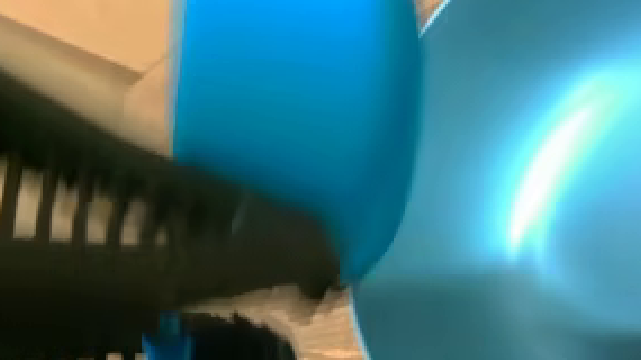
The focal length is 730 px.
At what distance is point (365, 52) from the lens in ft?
0.402

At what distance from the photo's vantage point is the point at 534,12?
0.882 feet

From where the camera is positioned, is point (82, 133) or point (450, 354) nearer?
point (82, 133)

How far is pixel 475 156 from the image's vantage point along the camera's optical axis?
11.76 inches

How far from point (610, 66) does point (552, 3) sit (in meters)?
0.032

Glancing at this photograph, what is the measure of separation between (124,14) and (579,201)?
2.042 ft

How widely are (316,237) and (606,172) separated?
197 millimetres

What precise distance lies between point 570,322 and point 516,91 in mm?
86

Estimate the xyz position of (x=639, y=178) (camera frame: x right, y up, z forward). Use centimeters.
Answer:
(10.6, 0.1, 26.9)

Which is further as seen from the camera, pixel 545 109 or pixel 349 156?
pixel 545 109

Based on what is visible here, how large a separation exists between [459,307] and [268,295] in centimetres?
19.9

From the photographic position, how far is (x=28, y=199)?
0.312 feet

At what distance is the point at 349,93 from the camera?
12.2 cm

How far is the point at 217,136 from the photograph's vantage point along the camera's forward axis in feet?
0.389

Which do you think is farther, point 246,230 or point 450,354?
point 450,354

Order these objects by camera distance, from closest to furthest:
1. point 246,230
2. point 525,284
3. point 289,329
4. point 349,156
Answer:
point 246,230
point 349,156
point 525,284
point 289,329

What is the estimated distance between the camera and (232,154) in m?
0.119

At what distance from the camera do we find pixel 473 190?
0.300 meters

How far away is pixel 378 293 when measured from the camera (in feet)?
0.905

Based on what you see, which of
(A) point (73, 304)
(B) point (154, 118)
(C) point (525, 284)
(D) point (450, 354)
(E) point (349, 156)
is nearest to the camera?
(A) point (73, 304)

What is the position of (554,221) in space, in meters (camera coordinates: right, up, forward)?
(0.085, -0.015, 0.291)

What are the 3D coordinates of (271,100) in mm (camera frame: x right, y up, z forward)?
(-8, 13, 120)
